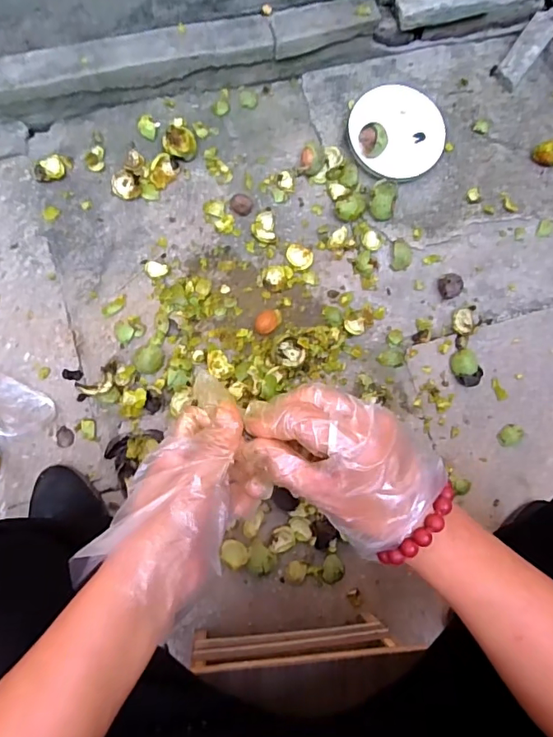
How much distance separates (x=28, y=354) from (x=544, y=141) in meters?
0.972

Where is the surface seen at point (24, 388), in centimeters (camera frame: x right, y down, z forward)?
(-37.8, 3.3, 75.4)

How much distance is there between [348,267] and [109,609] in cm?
70.5

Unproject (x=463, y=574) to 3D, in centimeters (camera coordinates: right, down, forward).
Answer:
(12.1, 13.3, 30.0)

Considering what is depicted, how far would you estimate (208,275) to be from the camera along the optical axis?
2.756 ft

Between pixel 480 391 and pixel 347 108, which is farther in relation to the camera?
pixel 347 108

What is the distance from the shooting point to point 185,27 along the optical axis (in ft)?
2.707

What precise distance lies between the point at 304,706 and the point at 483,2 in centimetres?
111.5

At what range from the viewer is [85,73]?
80.6cm

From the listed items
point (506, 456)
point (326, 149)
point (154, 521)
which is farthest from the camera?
point (326, 149)

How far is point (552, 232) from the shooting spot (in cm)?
89.9

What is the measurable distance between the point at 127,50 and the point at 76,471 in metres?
0.662

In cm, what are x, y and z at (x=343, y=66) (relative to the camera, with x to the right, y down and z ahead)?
(12.3, -54.0, 92.1)

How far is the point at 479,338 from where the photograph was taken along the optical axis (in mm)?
838

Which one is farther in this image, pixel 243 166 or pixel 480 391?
pixel 243 166

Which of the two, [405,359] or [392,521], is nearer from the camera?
[392,521]

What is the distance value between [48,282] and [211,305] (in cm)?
25.7

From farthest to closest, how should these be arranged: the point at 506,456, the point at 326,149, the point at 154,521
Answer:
1. the point at 326,149
2. the point at 506,456
3. the point at 154,521

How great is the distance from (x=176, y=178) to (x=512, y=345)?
643 millimetres

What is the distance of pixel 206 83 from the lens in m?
0.873

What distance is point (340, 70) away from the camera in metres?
0.922

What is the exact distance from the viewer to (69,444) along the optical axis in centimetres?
74.2

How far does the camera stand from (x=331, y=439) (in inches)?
11.43
